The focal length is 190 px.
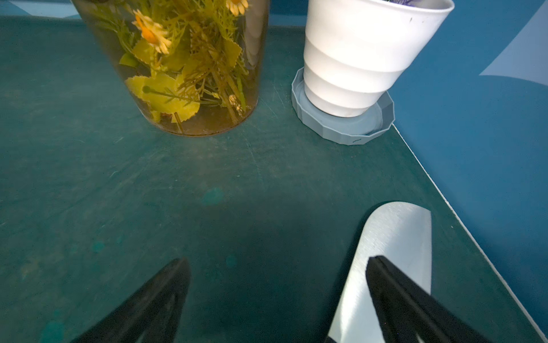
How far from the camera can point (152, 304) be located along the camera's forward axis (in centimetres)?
6.6

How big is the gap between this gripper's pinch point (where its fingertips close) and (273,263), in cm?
6.9

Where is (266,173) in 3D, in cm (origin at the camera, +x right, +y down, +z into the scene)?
(-0.7, 0.6, 20.6)

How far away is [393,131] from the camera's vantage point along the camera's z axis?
10.85 inches

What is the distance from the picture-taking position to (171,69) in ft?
0.52

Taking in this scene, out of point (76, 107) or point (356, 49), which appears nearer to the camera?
point (356, 49)

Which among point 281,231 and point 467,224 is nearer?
point 281,231

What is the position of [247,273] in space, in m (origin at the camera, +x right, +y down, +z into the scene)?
(-0.020, 0.078, 0.153)

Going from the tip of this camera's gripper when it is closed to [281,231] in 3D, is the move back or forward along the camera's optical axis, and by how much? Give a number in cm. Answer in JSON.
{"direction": "forward", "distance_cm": 8.0}

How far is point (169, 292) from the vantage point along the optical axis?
77mm

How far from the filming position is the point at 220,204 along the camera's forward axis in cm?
18.0

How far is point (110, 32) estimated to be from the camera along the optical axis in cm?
13.7

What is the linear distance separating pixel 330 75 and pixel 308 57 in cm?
4.0

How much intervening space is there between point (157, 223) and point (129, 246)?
0.078 feet

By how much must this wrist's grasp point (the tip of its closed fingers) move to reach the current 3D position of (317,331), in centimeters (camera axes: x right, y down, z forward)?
(2.7, 6.0, 4.5)

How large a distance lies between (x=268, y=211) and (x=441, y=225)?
0.19 meters

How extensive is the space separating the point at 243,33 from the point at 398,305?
19.6 centimetres

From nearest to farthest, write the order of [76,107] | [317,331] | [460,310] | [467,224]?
[317,331] < [460,310] < [76,107] < [467,224]

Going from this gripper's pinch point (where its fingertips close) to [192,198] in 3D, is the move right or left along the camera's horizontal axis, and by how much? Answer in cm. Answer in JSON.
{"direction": "left", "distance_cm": 8.0}

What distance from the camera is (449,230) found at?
0.20m

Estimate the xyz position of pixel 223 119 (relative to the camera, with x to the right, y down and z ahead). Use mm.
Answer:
(-55, -51, 216)

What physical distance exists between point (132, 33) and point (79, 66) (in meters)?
0.20

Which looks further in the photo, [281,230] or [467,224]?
[467,224]

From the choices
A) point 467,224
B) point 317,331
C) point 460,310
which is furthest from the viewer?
point 467,224

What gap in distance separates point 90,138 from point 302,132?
23.3cm

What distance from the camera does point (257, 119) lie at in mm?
248

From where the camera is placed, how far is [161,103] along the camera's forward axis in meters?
0.18
